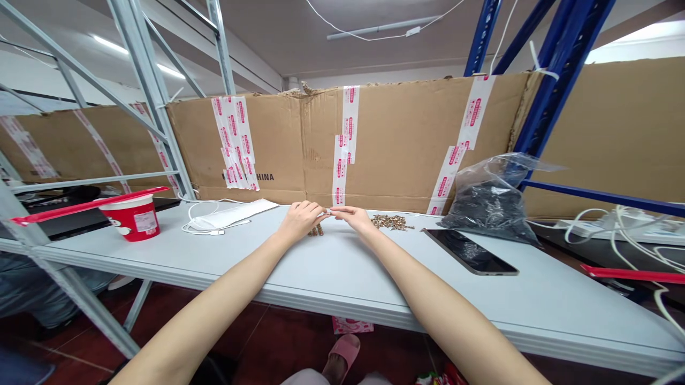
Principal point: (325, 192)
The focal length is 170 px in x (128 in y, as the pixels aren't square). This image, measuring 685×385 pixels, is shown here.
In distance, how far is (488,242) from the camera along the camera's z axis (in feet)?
1.243

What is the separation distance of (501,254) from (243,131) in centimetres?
80.4

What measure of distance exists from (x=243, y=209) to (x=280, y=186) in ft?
0.558

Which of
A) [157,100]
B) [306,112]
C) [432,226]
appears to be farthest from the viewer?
[157,100]

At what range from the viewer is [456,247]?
481mm

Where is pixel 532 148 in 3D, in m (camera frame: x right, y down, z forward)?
(0.537, -0.151, 0.434)

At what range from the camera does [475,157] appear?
1.566 feet

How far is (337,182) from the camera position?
0.582 metres

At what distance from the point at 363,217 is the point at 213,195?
681mm

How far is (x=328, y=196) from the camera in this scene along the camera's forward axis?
0.611 m

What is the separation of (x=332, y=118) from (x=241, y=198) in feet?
1.768

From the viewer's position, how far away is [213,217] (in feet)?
1.672

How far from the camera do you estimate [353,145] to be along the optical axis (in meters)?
0.524

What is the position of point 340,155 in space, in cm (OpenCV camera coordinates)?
(4.5, -16.0, 54.3)

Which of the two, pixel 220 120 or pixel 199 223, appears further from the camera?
pixel 220 120

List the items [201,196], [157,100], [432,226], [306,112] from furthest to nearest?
[201,196] → [157,100] → [306,112] → [432,226]

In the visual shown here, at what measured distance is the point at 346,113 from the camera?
49.0 cm

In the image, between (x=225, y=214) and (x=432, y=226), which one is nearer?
(x=432, y=226)

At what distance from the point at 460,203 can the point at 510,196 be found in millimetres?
95

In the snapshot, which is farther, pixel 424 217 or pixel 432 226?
pixel 424 217

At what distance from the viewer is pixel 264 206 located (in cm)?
60.3

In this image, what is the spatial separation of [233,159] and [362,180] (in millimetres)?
485

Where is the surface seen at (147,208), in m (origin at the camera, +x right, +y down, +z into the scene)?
(-0.435, 0.054, 0.407)
